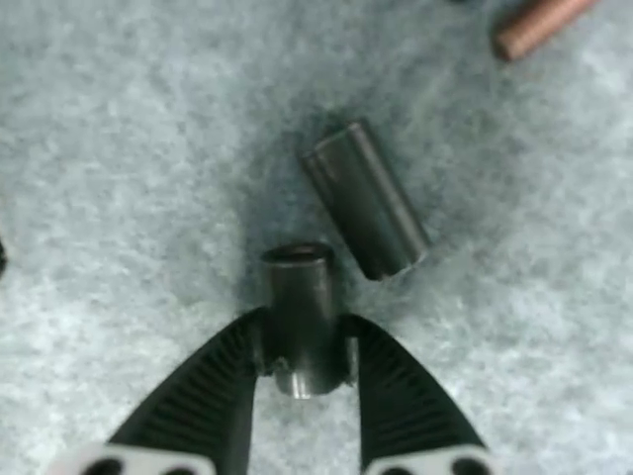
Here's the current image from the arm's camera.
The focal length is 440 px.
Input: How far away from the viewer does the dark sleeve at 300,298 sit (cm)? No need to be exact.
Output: Approximately 11 cm
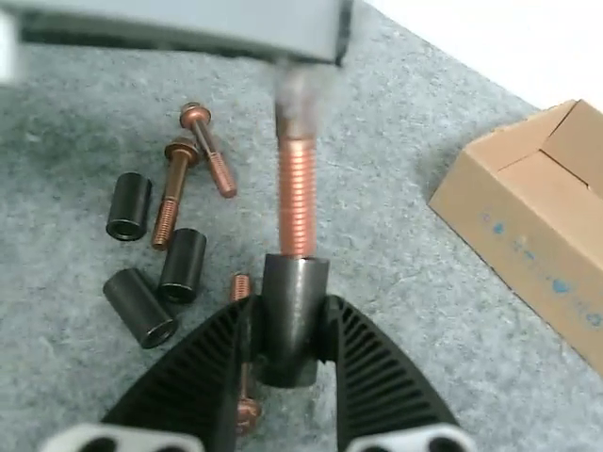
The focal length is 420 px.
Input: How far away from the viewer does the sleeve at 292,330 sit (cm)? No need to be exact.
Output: Approximately 12 cm
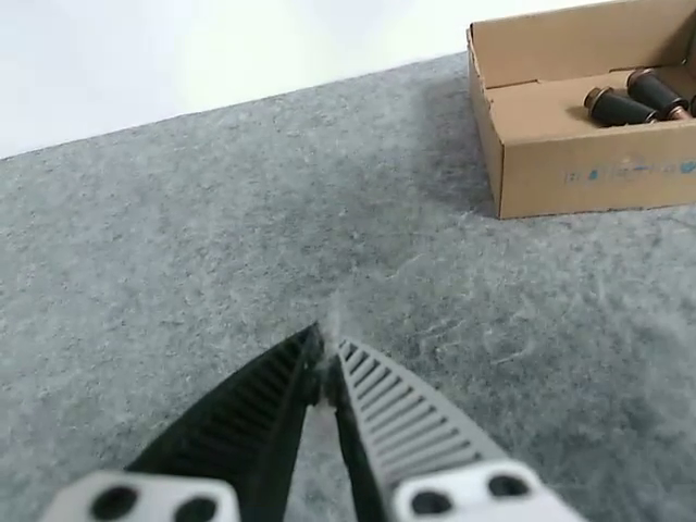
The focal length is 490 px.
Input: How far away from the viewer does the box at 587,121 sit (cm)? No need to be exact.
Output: Approximately 33 cm
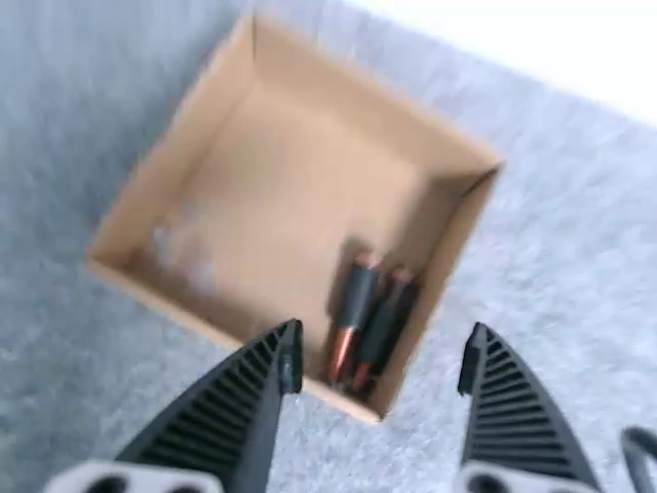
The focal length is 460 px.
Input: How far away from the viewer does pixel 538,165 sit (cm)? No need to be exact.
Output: Approximately 31 cm
